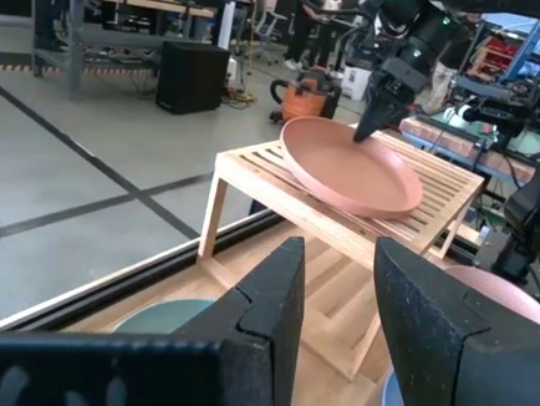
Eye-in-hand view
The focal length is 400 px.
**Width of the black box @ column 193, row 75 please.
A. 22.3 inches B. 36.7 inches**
A. 22.3 inches

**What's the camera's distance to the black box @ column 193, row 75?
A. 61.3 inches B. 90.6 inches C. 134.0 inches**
C. 134.0 inches

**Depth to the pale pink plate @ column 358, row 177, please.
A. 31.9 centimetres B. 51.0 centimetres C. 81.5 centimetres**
B. 51.0 centimetres

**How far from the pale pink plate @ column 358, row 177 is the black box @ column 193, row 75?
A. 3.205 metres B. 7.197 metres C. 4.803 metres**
A. 3.205 metres

